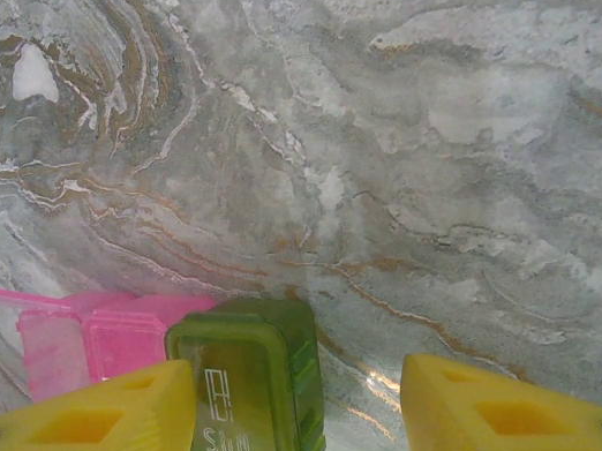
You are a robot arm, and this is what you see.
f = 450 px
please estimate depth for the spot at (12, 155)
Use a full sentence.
From the viewpoint of this photo, the spot at (12, 155) is 15 centimeters away.
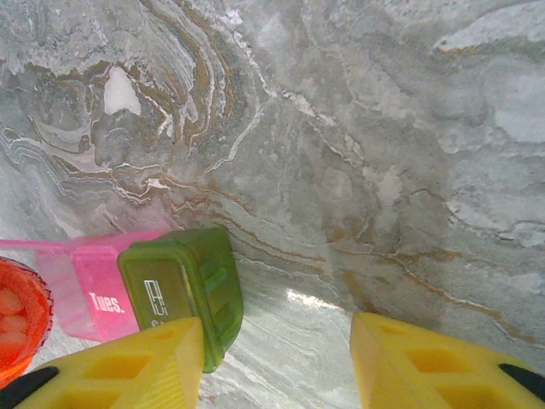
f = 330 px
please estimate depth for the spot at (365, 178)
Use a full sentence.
From the viewpoint of this photo, the spot at (365, 178) is 9 centimeters away.
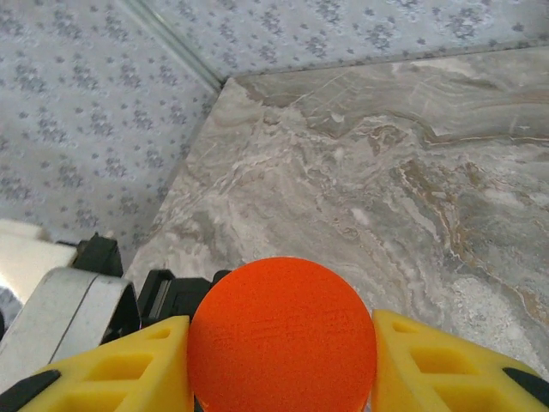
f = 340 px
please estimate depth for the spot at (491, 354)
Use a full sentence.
From the viewpoint of this photo, the spot at (491, 354) is 7 centimeters away.
